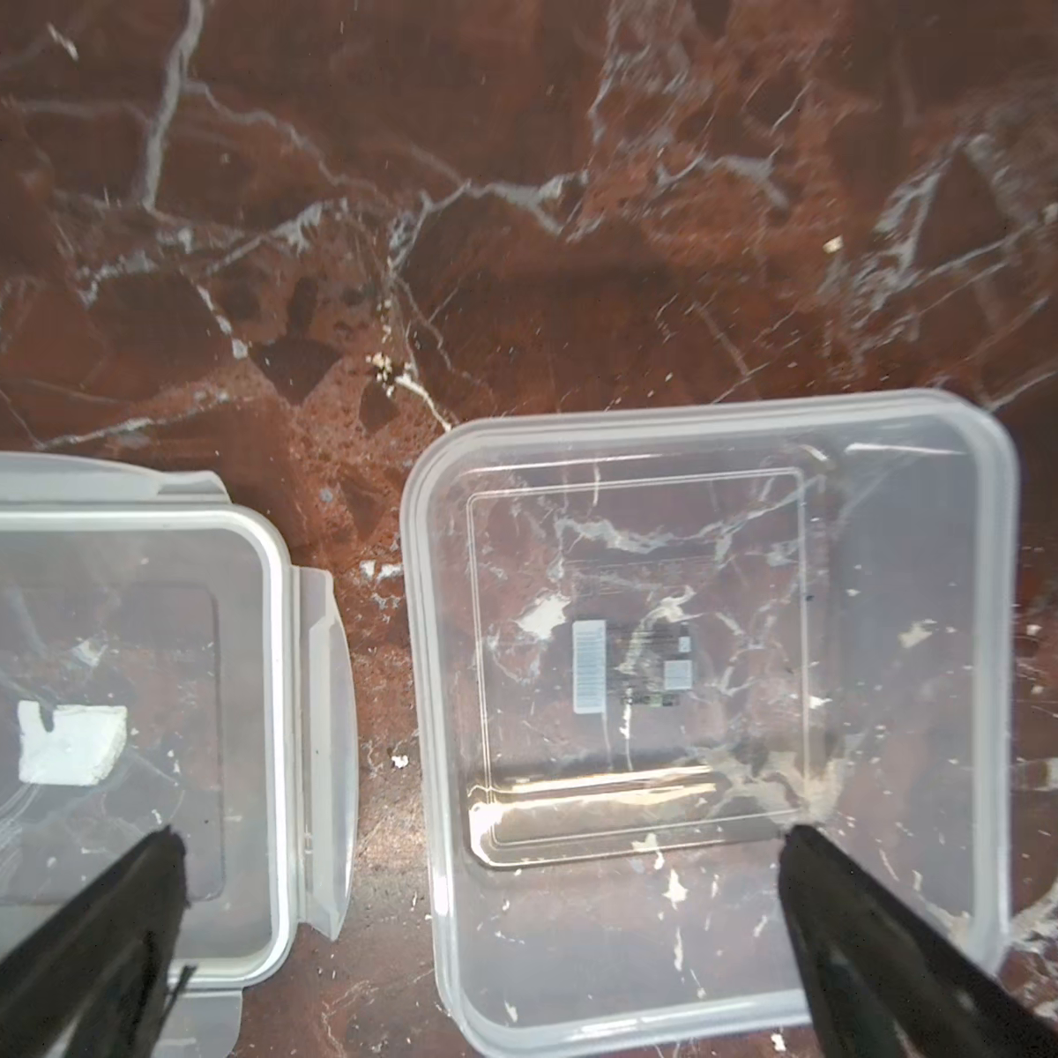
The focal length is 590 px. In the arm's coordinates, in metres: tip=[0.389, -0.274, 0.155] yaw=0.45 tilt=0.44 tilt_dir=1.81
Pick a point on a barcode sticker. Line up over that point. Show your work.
Barcode sticker: at (590, 629)
Going straight down, the gripper lands at: (450, 648)
Error right in the picture ≈ 0.056 m
Error up in the picture ≈ 0.005 m
Picture right, in the arm's axes = (cos(yaw), sin(yaw)) = (cos(0.45), sin(0.45)) = (0.900, 0.435)
Picture up, in the arm's axes = (-sin(yaw), cos(yaw)) = (-0.435, 0.900)
Move = error right · picture right + error up · picture up = 0.056 · (0.900, 0.435) + 0.005 · (-0.435, 0.900) = (0.048, 0.029) m
Goal = tip + move = (0.389, -0.274) + (0.048, 0.029) = (0.437, -0.245) m
Length of the move = √(0.048² + 0.029²) = 0.056 m
Already lined up (within 0.02 m)? 0.056 ≥ 0.02, so no
